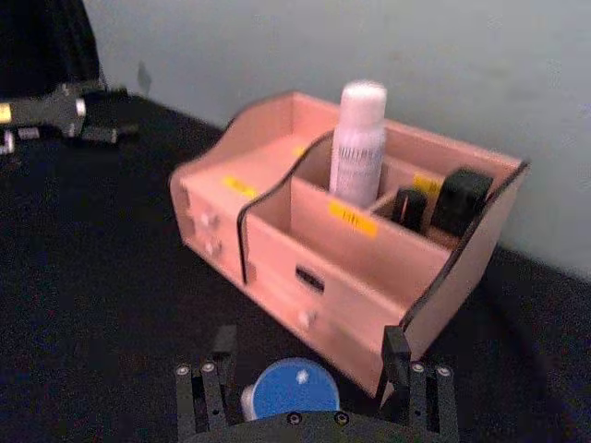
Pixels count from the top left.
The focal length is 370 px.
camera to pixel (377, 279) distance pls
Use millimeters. The depth is 316 millimeters.
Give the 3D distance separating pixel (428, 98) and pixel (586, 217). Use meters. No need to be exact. Close to 0.21 meters.
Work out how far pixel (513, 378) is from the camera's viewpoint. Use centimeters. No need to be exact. Roughly 29 centimeters from the viewpoint.
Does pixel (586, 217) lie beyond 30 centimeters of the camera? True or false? true
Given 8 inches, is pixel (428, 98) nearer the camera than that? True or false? false
